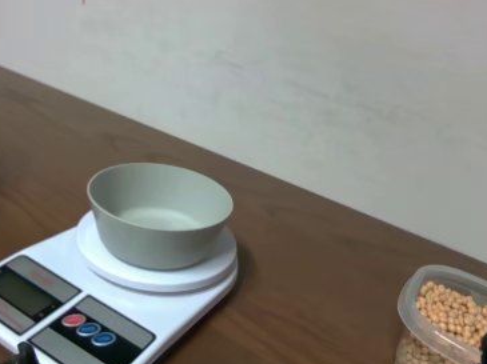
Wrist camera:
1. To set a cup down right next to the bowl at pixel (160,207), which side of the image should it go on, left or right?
left
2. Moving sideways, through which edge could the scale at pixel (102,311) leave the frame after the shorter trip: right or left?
left
